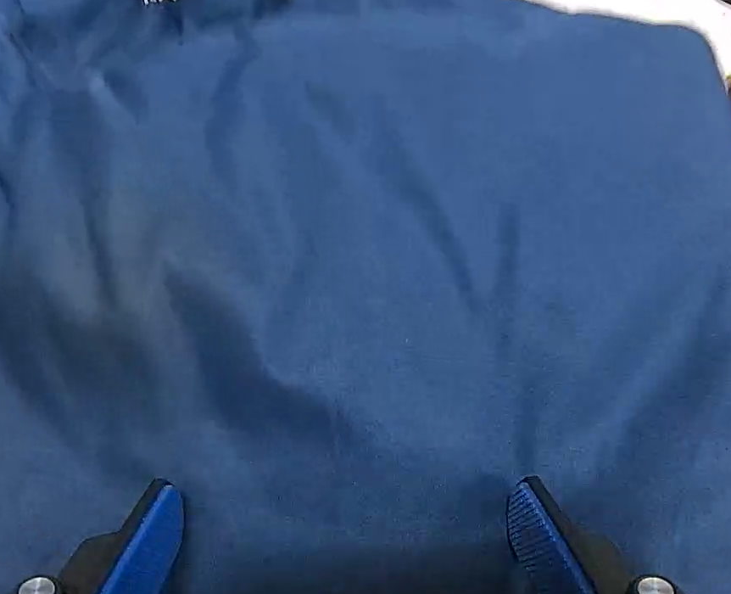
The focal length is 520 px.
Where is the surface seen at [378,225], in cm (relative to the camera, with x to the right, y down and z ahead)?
(0.4, -2.1, 15.5)

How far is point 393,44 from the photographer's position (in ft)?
0.575

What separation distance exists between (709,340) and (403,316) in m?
0.092

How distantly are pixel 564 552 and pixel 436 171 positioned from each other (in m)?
0.114

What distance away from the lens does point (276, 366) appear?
0.143m

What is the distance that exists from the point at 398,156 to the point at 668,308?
0.094 m

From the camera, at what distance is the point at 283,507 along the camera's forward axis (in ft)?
0.430

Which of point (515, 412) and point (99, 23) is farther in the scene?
point (99, 23)

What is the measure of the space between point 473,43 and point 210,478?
0.554ft

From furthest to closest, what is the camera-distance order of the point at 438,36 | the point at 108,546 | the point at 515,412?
the point at 438,36 → the point at 515,412 → the point at 108,546

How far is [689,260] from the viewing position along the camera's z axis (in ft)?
0.454

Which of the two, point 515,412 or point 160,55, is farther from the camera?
point 160,55

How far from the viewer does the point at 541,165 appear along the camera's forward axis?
0.156 meters

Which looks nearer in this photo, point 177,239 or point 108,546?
point 108,546

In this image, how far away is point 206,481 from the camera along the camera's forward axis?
0.448ft

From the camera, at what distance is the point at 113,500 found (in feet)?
0.446

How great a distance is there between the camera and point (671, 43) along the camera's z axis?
0.166 metres

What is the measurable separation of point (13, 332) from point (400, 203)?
13.9 cm

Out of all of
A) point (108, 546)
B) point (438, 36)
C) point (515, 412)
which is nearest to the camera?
point (108, 546)

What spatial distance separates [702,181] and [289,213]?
13.8 cm

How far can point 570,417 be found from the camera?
0.132m

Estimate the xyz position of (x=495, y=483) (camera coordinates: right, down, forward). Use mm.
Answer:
(35, 48, 129)

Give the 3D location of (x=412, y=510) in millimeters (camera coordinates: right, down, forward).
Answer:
(13, 55, 128)
